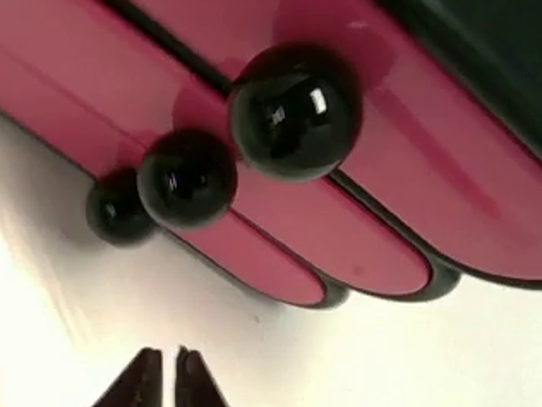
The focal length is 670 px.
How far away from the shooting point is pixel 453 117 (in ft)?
0.514

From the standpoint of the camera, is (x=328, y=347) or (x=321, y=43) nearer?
(x=321, y=43)

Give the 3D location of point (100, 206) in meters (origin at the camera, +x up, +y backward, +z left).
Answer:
(-0.001, -0.244, 0.063)

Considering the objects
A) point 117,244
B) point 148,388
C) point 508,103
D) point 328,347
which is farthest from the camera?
point 328,347

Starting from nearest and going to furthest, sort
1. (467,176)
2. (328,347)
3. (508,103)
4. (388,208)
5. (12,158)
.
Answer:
(508,103) → (467,176) → (388,208) → (12,158) → (328,347)

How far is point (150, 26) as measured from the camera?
174 millimetres

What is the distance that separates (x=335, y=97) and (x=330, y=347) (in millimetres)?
205

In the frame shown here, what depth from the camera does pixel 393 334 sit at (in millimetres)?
353

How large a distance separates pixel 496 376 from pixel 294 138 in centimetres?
29.0

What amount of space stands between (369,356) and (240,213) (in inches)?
5.41

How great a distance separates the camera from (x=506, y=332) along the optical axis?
15.63 inches

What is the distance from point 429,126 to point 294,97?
35 mm

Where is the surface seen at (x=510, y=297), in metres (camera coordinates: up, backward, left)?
(-0.056, -0.404, -0.139)

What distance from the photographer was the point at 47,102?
0.769ft

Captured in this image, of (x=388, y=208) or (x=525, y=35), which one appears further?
(x=388, y=208)

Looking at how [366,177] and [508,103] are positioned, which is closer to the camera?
[508,103]

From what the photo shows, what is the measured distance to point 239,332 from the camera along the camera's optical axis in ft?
1.006

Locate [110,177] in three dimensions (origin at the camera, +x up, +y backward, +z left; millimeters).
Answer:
(9, -248, 60)

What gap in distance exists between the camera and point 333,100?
0.150m

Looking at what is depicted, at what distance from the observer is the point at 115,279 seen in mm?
281

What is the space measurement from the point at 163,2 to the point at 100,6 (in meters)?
0.020

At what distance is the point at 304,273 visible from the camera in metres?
0.268
